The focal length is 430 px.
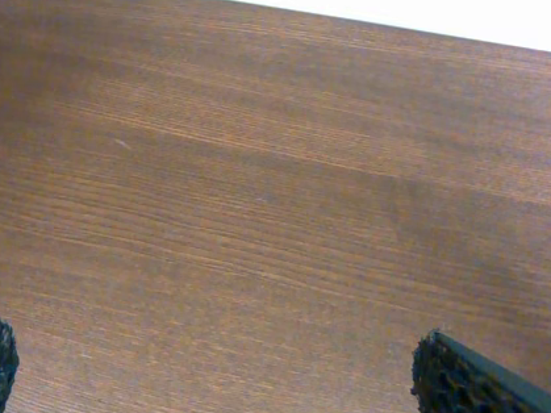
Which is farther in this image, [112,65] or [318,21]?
[318,21]

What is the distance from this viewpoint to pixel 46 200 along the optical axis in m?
0.333

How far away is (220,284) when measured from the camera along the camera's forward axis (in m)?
0.328

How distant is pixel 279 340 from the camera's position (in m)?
0.320

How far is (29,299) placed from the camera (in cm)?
30.9

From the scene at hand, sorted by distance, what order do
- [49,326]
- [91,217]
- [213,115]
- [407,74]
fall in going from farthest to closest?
1. [407,74]
2. [213,115]
3. [91,217]
4. [49,326]

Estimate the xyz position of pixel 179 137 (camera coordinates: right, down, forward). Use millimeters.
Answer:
(-83, -59, 360)

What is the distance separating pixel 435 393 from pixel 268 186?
270 millimetres

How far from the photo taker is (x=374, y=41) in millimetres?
407

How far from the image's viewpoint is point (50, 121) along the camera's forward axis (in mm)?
353

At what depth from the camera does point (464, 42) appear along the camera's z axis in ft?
1.359

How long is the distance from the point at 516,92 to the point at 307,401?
1.049 feet

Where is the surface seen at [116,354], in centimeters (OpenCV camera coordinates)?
(-11.8, 11.0, 30.5)

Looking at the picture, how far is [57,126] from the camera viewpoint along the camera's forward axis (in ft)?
1.155

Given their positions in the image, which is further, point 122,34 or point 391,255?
point 122,34

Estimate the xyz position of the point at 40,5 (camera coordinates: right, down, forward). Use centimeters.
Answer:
(-22.9, -19.6, 38.7)

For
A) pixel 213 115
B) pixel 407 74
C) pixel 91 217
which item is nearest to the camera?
pixel 91 217

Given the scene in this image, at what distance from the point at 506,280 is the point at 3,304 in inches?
15.33

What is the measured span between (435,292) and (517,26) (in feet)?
0.819

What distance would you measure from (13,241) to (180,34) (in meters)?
0.236

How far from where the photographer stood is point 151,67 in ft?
1.239

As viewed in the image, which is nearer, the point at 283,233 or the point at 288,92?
the point at 283,233

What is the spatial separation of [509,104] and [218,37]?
266mm
